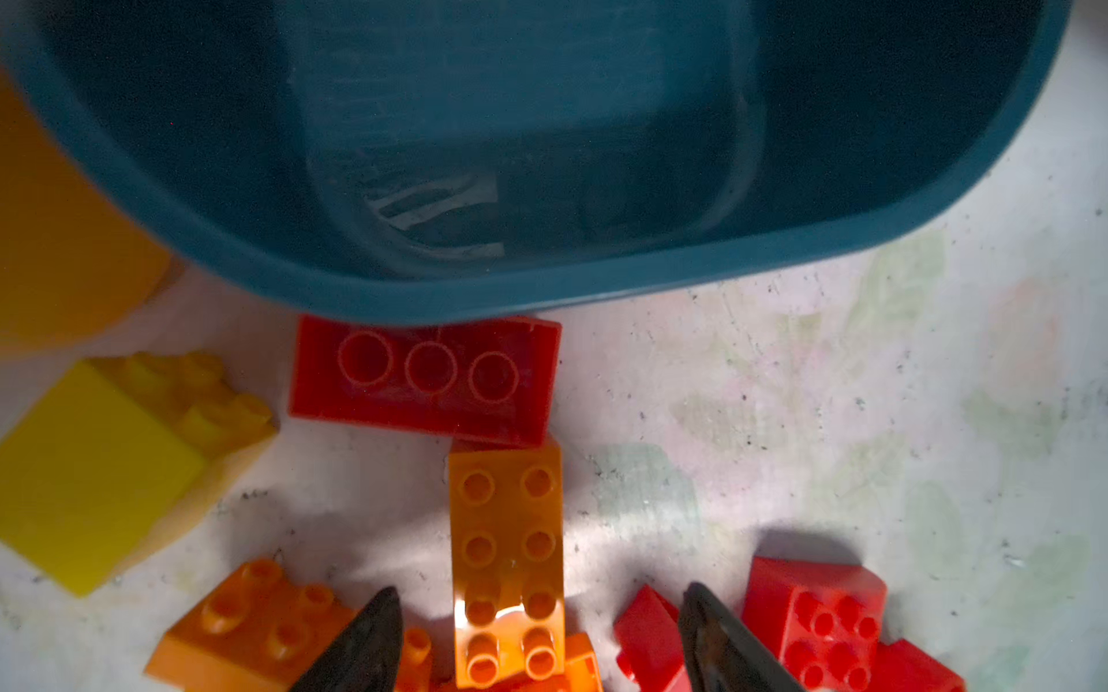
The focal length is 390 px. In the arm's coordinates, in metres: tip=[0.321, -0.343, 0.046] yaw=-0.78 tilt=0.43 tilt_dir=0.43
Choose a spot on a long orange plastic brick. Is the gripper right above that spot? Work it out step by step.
Long orange plastic brick: pixel (506, 526)
Where the gripper would land: (528, 568)
Error right in the image ≈ -0.006 m
Error up in the image ≈ 0.012 m
Image right, in the arm's axes = (cos(yaw), sin(yaw)) = (cos(-0.78), sin(-0.78)) = (0.711, -0.703)
Image up, in the arm's axes = (-sin(yaw), cos(yaw)) = (0.703, 0.711)
Move = error right · image right + error up · image up = -0.006 · (0.711, -0.703) + 0.012 · (0.703, 0.711) = (0.004, 0.013) m
Goal = tip + move = (0.321, -0.343) + (0.004, 0.013) = (0.325, -0.330) m
Distance to move = √(0.004² + 0.013²) = 0.014 m
Lined up (within 0.02 m)? 0.014 < 0.02, so yes
